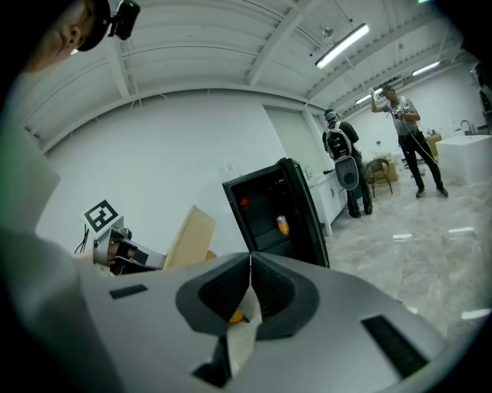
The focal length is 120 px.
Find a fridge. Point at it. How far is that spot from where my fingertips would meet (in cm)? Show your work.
Where the fingertips would meet: at (242, 249), depth: about 10.7 cm
Fridge: at (269, 208), depth: about 92.1 cm
Forward = object depth - fingertip depth = 92.1 - 10.7 = 81.4 cm
Right of the fingertips: about 16.6 cm
Down from the fingertips: about 5.2 cm
Total distance = sqrt(forward^2 + right^2 + down^2) = sqrt(81.4^2 + 16.6^2 + 5.2^2) = 83.2 cm
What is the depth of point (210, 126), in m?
1.411
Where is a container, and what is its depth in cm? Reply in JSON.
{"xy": [188, 239], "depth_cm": 13.3}
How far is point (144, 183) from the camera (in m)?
0.994
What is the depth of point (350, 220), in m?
1.449
